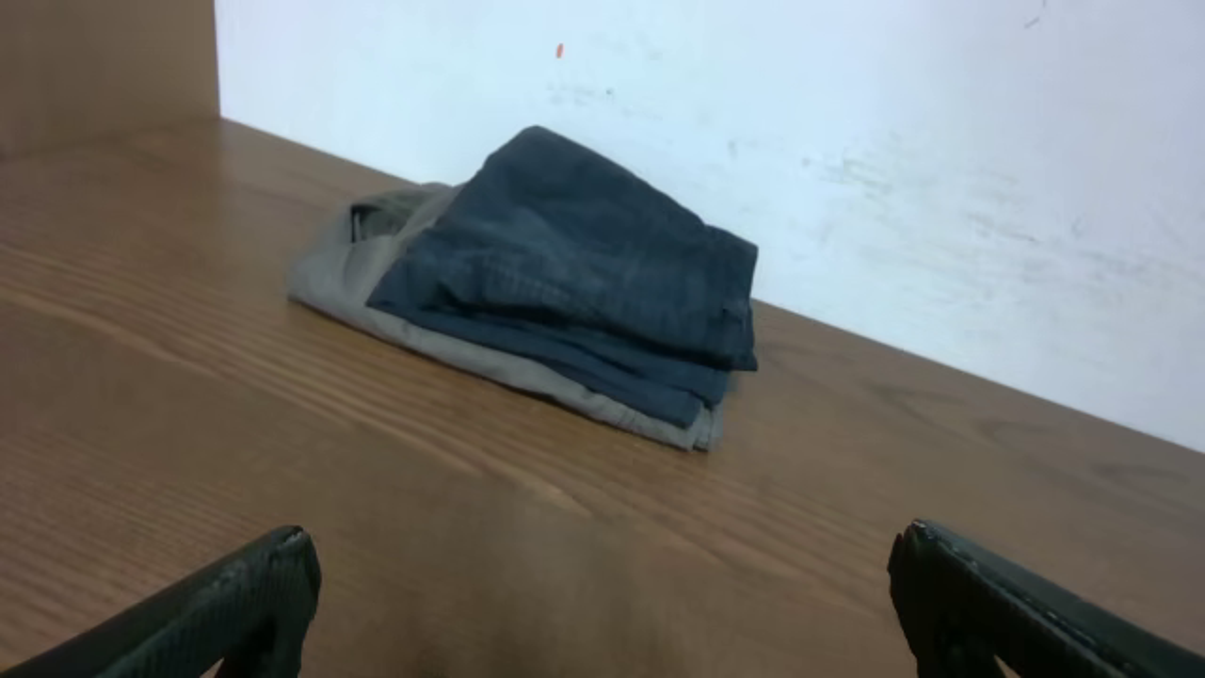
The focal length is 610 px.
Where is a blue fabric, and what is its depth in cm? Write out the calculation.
Pixel: (567, 270)
Edge pixels: (445, 213), (752, 332)
Span in pixels = √((752 − 445)² + (332 − 213)²) = 329 px
Physical span ≈ 22.8 cm
Distance = focal length × physical span / span in pixels = 610 × 22.8 / 329 = 42.3 cm
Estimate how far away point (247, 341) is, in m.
0.368
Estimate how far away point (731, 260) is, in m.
0.518
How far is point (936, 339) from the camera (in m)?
0.587
